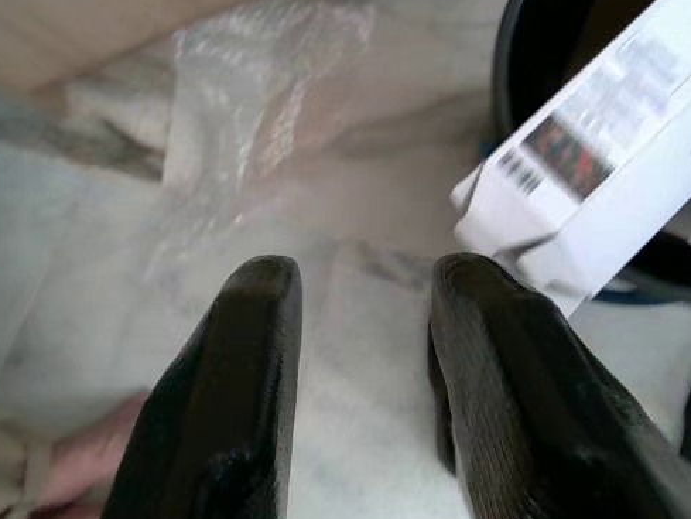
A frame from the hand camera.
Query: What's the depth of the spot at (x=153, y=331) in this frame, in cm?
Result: 69.5 centimetres, roughly.
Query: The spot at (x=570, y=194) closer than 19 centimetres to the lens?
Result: No
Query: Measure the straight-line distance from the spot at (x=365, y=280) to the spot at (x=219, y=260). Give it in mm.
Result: Looks like 177 millimetres.
